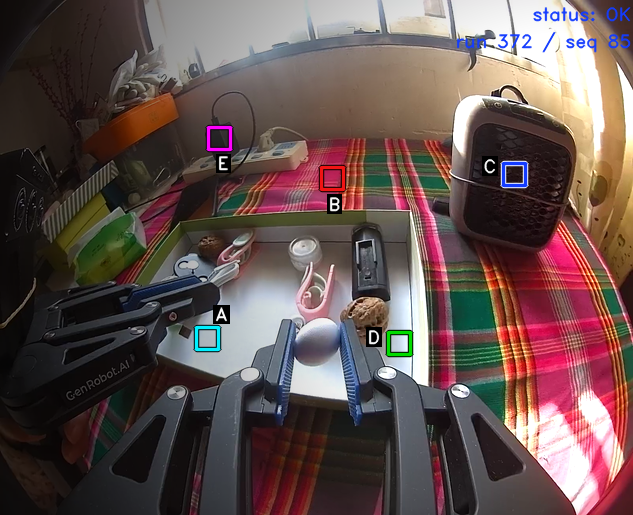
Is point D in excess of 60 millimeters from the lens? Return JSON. {"answer": true}
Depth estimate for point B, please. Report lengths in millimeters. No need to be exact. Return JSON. {"answer_mm": 321}
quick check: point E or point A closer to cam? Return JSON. {"answer": "point A"}
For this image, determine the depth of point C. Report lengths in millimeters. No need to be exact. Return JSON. {"answer_mm": 130}
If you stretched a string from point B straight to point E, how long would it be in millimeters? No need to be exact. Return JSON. {"answer_mm": 227}
